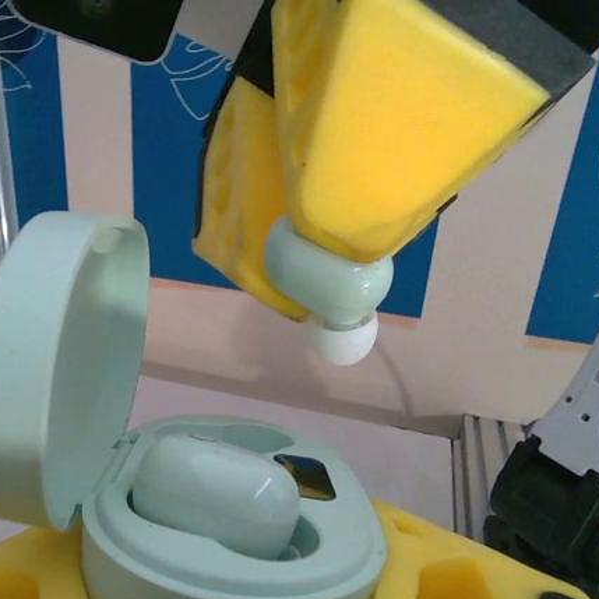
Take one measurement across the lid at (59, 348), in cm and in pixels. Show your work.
Actual size ≈ 3.5 cm
Opposite edges: (27, 522), (85, 215)
Apparent size = sqrt((85 - 27)^2 + (522 - 215)^2) = 312 px
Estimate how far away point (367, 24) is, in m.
0.074
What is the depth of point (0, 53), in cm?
77.6
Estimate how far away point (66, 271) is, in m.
0.054
